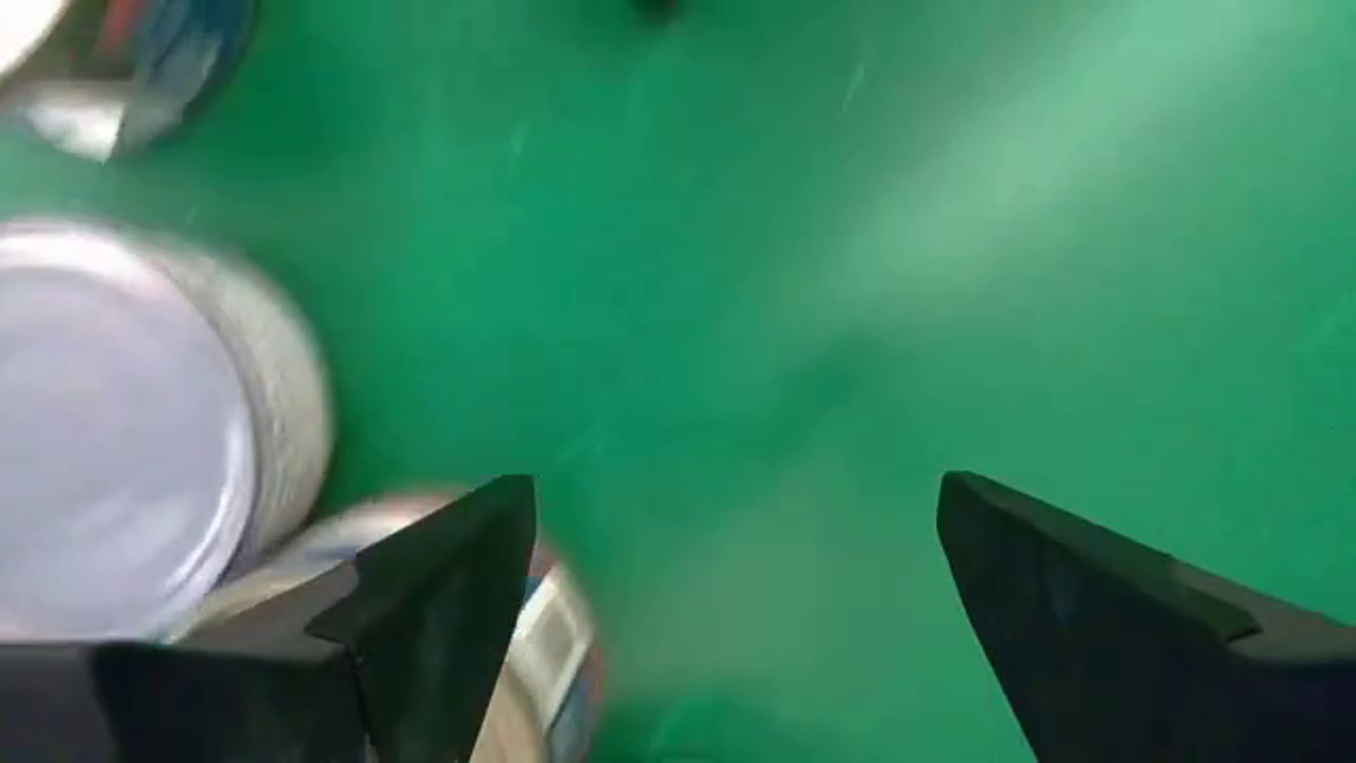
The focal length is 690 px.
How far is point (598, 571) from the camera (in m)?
0.16
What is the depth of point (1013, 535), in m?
0.09
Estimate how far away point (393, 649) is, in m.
0.06
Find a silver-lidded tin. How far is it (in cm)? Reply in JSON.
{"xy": [166, 433], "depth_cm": 12.8}
